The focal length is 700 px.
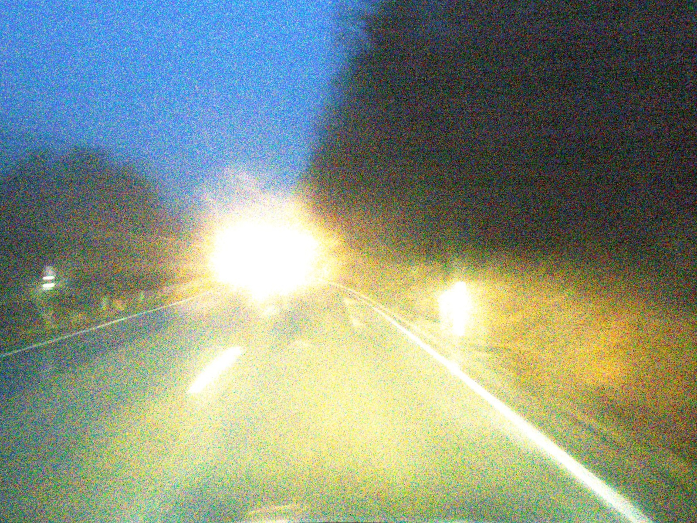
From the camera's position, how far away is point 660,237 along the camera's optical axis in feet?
38.0

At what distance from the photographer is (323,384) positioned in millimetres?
8822

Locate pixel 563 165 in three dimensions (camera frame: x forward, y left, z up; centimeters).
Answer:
(1812, -552, 236)

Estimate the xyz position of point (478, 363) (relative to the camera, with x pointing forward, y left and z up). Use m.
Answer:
(10.37, -1.92, -1.43)

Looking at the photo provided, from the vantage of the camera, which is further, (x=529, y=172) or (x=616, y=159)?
(x=529, y=172)

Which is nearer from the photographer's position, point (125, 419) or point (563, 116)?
point (125, 419)

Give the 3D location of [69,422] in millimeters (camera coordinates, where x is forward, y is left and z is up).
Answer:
(6663, 2652, -1455)

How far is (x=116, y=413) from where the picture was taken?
6.94 m

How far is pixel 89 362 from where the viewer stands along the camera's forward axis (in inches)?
392

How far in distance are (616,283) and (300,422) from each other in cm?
866

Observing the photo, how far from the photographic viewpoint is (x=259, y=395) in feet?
26.4

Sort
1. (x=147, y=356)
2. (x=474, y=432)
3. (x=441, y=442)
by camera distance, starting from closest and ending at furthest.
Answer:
(x=441, y=442) → (x=474, y=432) → (x=147, y=356)

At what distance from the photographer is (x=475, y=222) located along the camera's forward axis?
27.3 metres

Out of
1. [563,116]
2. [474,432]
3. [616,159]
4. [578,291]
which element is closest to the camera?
[474,432]

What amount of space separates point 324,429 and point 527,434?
187 cm

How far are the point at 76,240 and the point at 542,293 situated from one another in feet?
35.0

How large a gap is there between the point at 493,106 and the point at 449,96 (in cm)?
175

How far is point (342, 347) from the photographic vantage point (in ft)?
40.9

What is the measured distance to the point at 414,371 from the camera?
9714 millimetres

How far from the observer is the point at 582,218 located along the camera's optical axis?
53.8 feet

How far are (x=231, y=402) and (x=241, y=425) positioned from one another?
0.96 m

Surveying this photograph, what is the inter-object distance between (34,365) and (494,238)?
16506 mm

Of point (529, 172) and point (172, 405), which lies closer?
point (172, 405)
